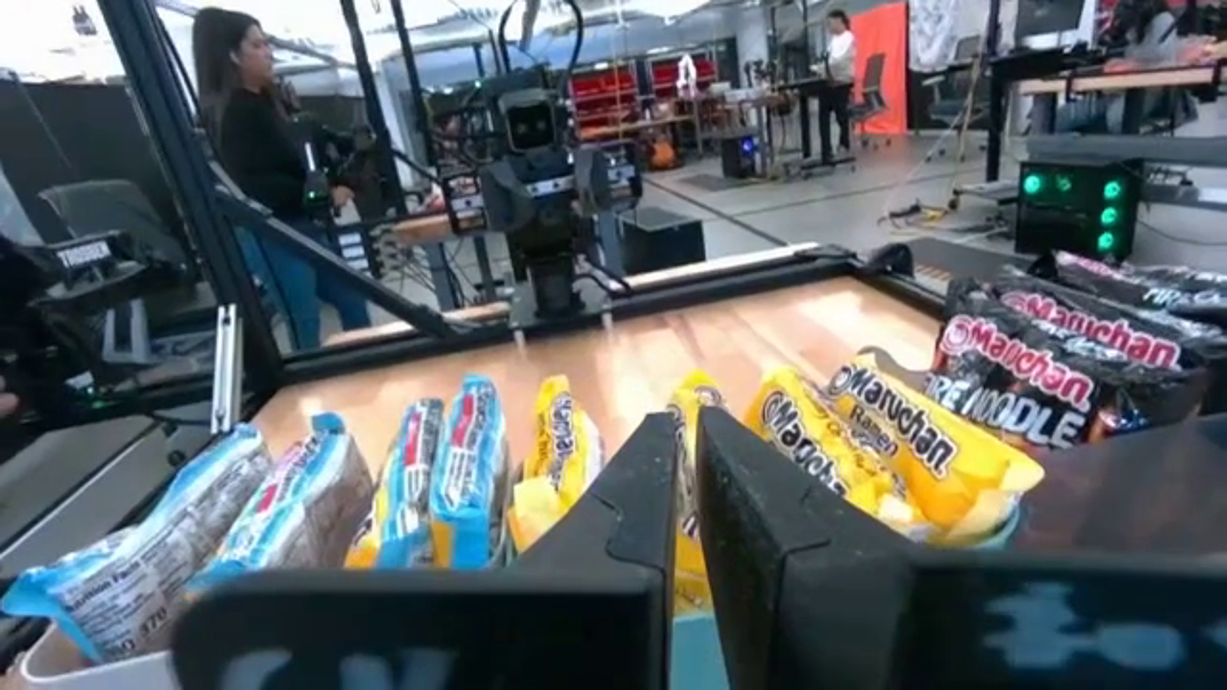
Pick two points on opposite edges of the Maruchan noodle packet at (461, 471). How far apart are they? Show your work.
Physical span ≈ 3.0 cm
Edge pixels: (434, 469), (502, 475)
Span in pixels = √((502 − 434)² + (475 − 469)²) = 68 px
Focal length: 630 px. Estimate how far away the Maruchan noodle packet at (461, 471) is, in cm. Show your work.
Depth = focal length × physical span / span in pixels = 630 × 3.0 / 68 = 27.8 cm
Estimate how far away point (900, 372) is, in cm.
37.4
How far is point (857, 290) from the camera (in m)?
0.716
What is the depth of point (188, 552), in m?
0.270
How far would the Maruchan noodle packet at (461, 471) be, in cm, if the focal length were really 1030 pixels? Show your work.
Depth = focal length × physical span / span in pixels = 1030 × 3.0 / 68 = 45.4 cm
